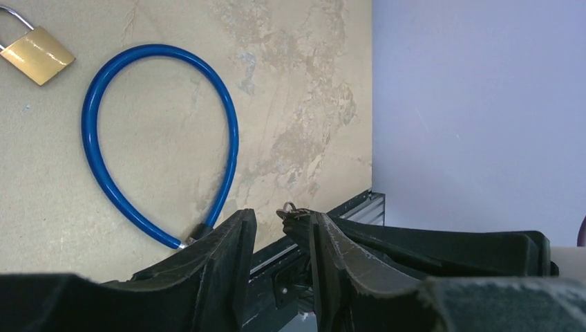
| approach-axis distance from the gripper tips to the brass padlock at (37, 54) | 6 inches |
